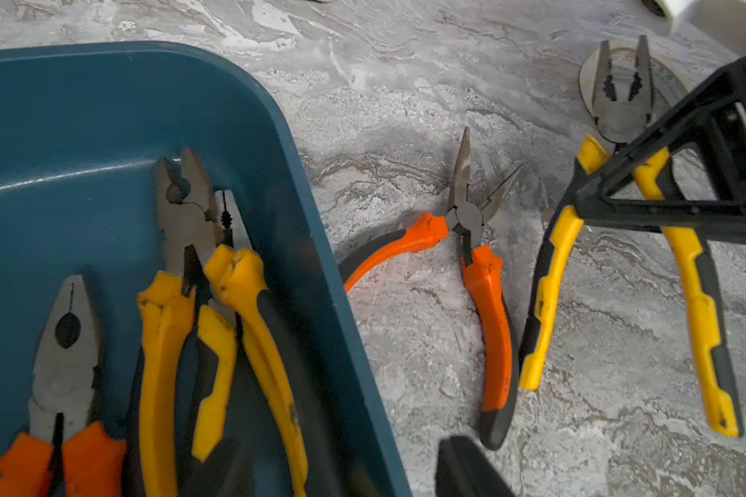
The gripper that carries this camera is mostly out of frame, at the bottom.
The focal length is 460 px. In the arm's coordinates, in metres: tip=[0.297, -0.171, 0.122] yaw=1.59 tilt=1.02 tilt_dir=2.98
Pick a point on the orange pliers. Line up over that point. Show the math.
Orange pliers: pixel (467, 217)
Going straight down, the gripper lands at: (272, 478)
Offset right in the picture ≈ 0.098 m
Offset up in the picture ≈ 0.121 m
Picture right, in the arm's axes = (cos(yaw), sin(yaw)) = (cos(1.59), sin(1.59)) = (-0.019, 1.000)
Picture up, in the arm's axes = (-sin(yaw), cos(yaw)) = (-1.000, -0.019)
Move = offset right × picture right + offset up × picture up = 0.098 × (-0.019, 1.000) + 0.121 × (-1.000, -0.019) = (-0.123, 0.096) m
New position = tip + move = (0.297, -0.171) + (-0.123, 0.096) = (0.174, -0.075) m
Distance to move = √((-0.123)² + 0.096²) = 0.156 m
Lined up already (within 0.02 m)? 0.156 ≥ 0.02, so no
